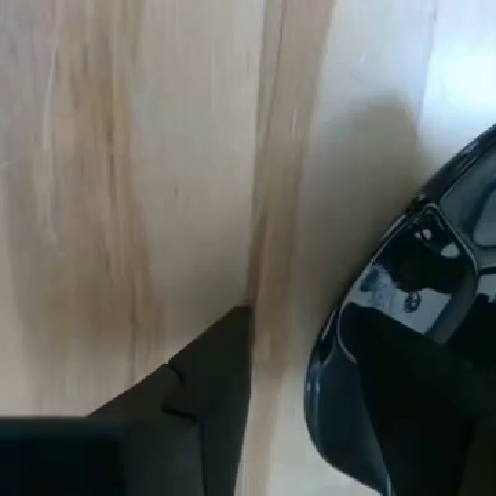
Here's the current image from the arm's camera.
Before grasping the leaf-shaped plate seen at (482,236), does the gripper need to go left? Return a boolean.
false
